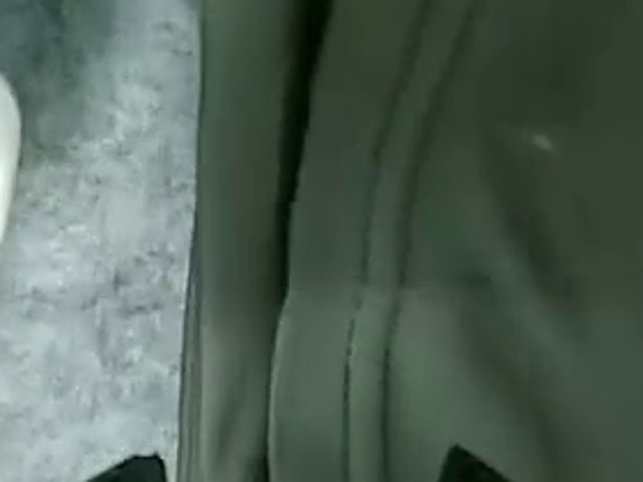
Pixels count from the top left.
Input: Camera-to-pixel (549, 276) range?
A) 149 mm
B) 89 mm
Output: A
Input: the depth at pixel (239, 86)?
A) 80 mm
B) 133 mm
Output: B
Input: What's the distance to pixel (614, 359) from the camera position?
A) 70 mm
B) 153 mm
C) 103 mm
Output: B
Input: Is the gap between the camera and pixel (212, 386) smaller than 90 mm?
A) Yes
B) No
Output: B
